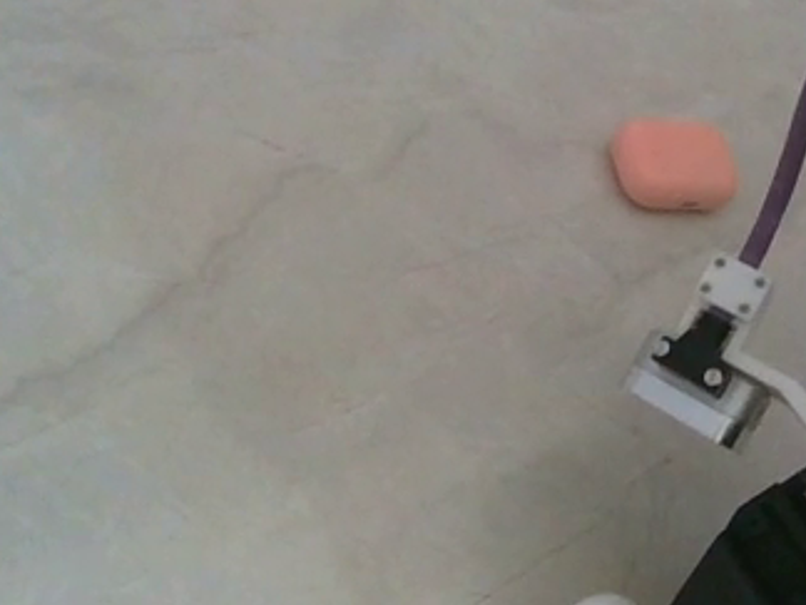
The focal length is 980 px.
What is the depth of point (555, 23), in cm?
49.2
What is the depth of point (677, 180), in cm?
44.2
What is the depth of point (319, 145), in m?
0.40
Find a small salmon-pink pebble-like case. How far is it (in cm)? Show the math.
Position in the image: (675, 165)
Endpoints: (612, 161), (734, 168)
Size in the image = √((734 − 612)² + (168 − 161)²) = 122 px
True size ≈ 5.9 cm
Distance = focal length × true size / size in the image = 980 × 5.9 / 122 = 47.4 cm
